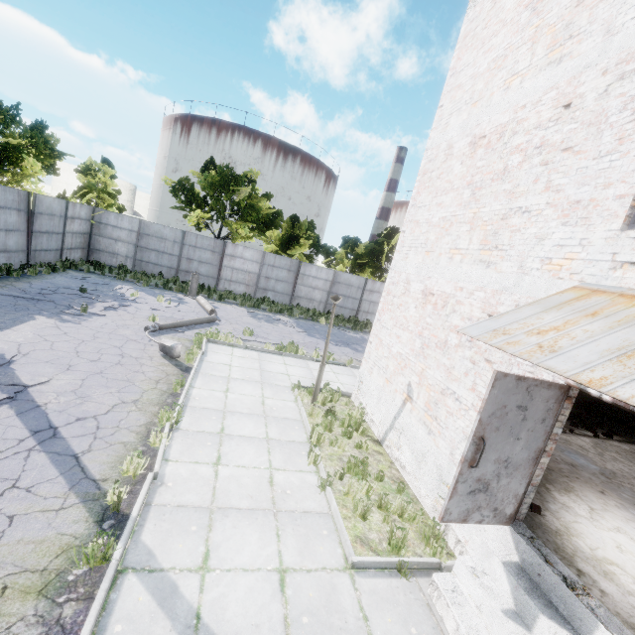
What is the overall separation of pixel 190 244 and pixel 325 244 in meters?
13.4

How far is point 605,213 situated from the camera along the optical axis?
415 cm

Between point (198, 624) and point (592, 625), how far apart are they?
13.9 ft

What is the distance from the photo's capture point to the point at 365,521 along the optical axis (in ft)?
18.1

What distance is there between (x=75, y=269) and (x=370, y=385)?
18.9 metres

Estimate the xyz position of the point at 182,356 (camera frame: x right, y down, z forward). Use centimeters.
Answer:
(-441, 128, 1034)

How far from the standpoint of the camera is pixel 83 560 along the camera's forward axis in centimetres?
366

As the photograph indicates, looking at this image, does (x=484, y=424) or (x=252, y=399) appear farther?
(x=252, y=399)

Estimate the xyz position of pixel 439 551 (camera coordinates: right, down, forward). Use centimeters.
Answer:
(192, 370, 503)

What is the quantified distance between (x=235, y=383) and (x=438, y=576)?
669 cm

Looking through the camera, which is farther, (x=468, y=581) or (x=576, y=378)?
(x=468, y=581)

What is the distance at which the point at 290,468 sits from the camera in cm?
634

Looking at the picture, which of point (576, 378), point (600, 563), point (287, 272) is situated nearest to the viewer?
point (576, 378)

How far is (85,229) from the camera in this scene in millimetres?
20859

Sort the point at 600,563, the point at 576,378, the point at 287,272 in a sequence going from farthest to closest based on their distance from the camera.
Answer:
the point at 287,272, the point at 600,563, the point at 576,378

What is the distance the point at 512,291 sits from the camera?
529 cm

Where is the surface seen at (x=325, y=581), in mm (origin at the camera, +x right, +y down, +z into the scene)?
(114, 3562, 4277)

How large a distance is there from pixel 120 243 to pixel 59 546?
22595 mm

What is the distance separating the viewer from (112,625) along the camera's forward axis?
3252 mm

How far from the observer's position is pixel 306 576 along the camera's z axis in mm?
4273

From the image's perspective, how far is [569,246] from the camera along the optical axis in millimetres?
4527

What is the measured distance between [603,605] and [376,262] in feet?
88.4

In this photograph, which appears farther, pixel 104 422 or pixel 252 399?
pixel 252 399
